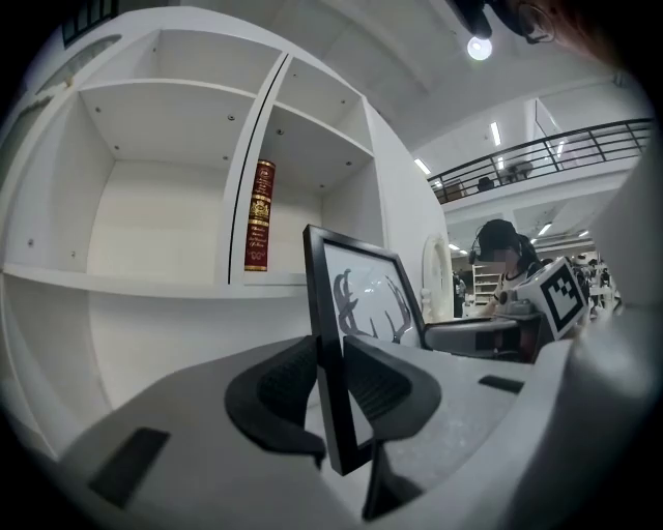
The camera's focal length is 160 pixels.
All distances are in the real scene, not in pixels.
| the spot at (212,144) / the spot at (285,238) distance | 12.2 inches |
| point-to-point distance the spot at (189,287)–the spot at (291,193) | 16.8 inches |
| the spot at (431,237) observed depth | 43.8 inches |
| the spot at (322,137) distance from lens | 11.3 inches |
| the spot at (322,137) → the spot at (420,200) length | 46.2 inches |
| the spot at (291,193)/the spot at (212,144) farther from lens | The spot at (291,193) |
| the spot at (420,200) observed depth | 45.1 inches |
